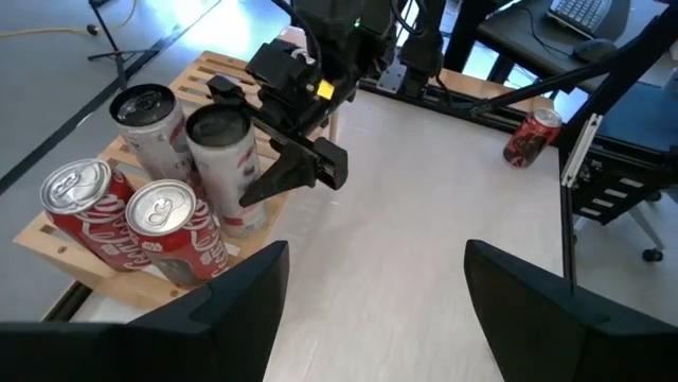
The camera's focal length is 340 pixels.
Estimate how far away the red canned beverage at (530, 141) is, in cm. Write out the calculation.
True size ≈ 12.4 cm
Edges: (515, 165), (552, 110)
Size in the image = √((552 - 515)² + (165 - 110)²) = 66 px
Depth = focal length · true size / size in the image = 340 · 12.4 / 66 = 63.9 cm
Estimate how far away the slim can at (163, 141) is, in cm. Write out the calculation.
True size ≈ 5.0 cm
Edges: (136, 155), (184, 131)
Size in the image = √((184 - 136)² + (155 - 131)²) = 54 px
Depth = focal length · true size / size in the image = 340 · 5.0 / 54 = 31.5 cm
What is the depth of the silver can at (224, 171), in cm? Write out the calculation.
True size ≈ 5.4 cm
Edges: (203, 179), (258, 159)
Size in the image = √((258 - 203)² + (179 - 159)²) = 59 px
Depth = focal length · true size / size in the image = 340 · 5.4 / 59 = 31.1 cm
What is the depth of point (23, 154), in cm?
159.9
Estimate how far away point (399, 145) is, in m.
0.73
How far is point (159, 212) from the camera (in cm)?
27.4
